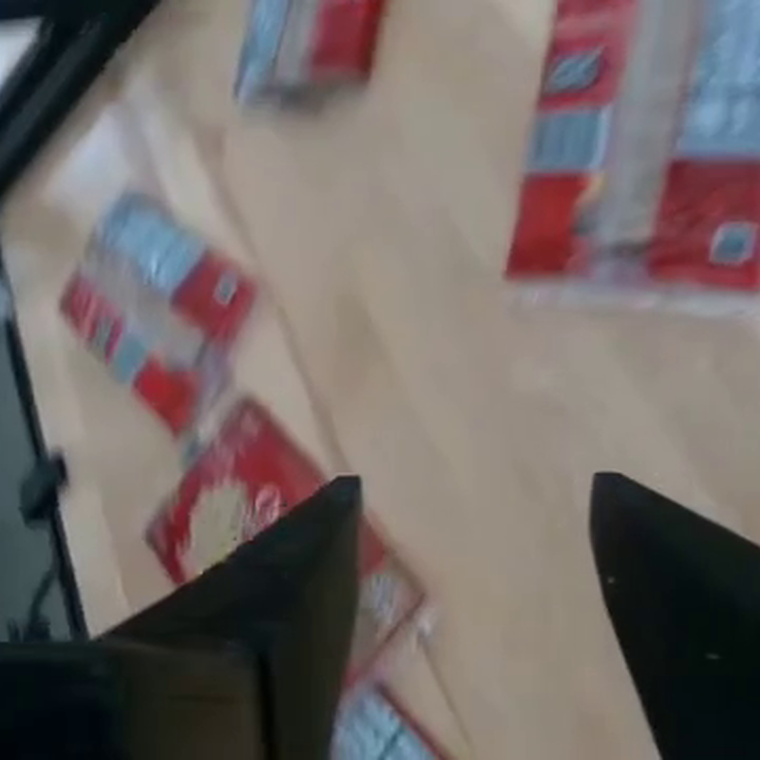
Describe the move, relative to the hand, that would put the fingertips at the red popcorn bag near (x=309, y=51).
left 6.7 cm, up 9.7 cm, forward 33.4 cm
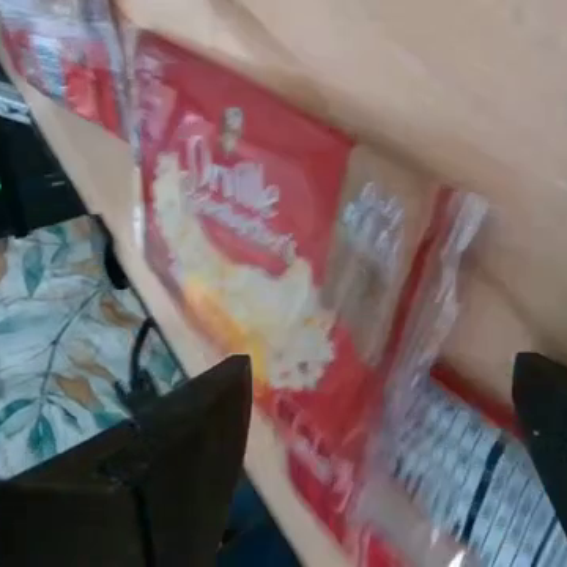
Describe the move, relative to the hand, that would put the fingertips at the popcorn bag near (x=306, y=238).
left 1.7 cm, up 2.0 cm, forward 3.4 cm
